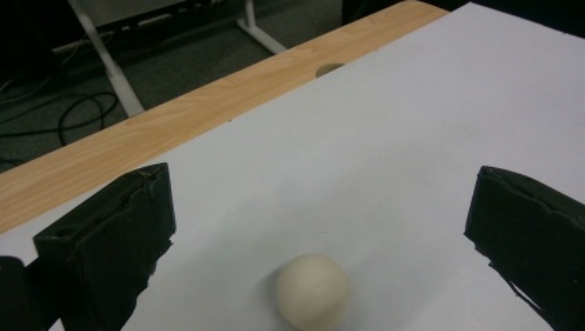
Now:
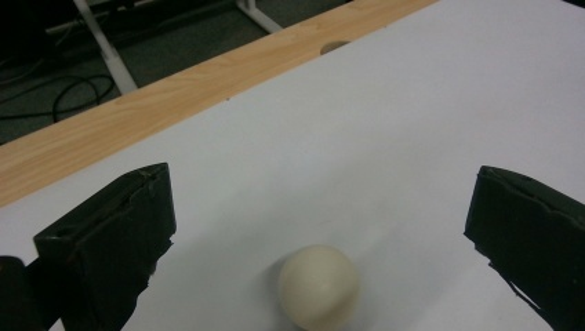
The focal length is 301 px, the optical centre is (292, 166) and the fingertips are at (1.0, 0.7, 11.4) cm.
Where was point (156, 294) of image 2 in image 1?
[157, 300]
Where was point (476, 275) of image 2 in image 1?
[469, 279]
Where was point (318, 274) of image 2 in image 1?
[311, 280]
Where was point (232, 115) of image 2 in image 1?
[234, 135]
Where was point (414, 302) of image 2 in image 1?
[405, 306]
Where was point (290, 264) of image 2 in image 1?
[286, 272]
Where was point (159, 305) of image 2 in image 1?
[160, 310]
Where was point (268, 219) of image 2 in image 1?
[266, 232]
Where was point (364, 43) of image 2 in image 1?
[358, 65]
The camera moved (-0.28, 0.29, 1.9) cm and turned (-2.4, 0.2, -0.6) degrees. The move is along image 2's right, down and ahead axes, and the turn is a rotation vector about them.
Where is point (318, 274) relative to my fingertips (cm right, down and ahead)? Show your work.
Same point in image 1: (311, 280)
Lens distortion: small
Without the rotation = (311, 280) rotated by (2.4, -0.2, 0.6) degrees = (309, 266)
Shift in x = 309 - 318 = -9 px, too small to triangulate
Depth ≈ 13.3 cm
Right of the camera = (x - centre x) * depth / focal length = (318 - 292) * 13.3 / 301 = 1.1 cm
Down from the camera = (y - centre y) * depth / focal length = (274 - 166) * 13.3 / 301 = 4.8 cm
From the fingertips = (right, down, depth) - fingertips = (1.1, 4.8, 13.3) - (1.0, 0.7, 11.4) = (0.1, 4.1, 1.9) cm
Between the fingers? no
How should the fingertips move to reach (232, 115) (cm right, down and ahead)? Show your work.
Same point in image 1: (234, 135)
Lens distortion: small
Without the rotation = (234, 135) rotated by (2.4, -0.2, 0.6) degrees = (233, 122)
Shift in y = 122 - 115 = 7 px, too small to triangulate
Depth ≈ 25.1 cm
Right of the camera = (x - centre x) * depth / focal length = (232 - 292) * 25.1 / 301 = -5.0 cm
Down from the camera = (y - centre y) * depth / focal length = (115 - 166) * 25.1 / 301 = -4.3 cm
From the fingertips = (right, down, depth) - fingertips = (-5.0, -4.3, 25.1) - (1.0, 0.7, 11.4) = (-6.0, -5.0, 13.7) cm
Between the fingers? no
